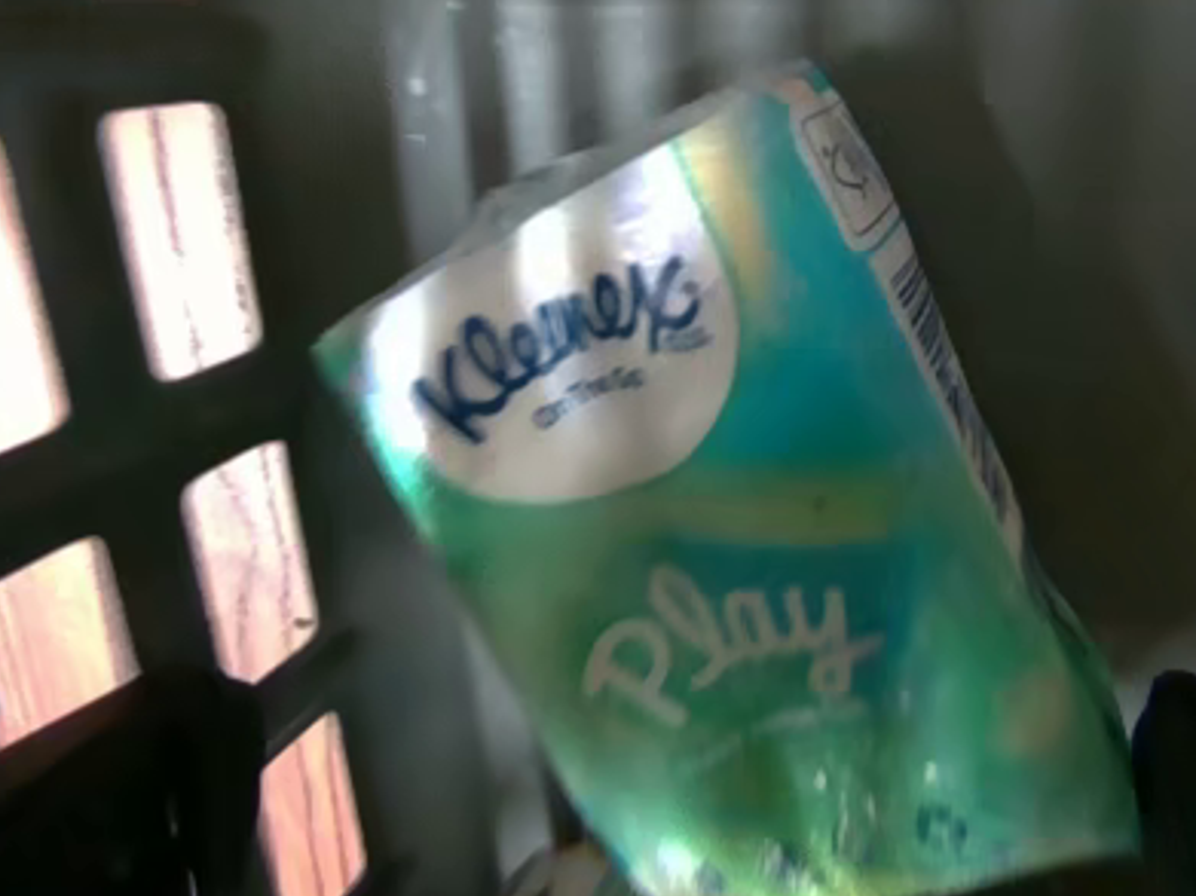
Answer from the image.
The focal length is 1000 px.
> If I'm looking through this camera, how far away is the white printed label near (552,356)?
8.6 cm
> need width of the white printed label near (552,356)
2.4 cm
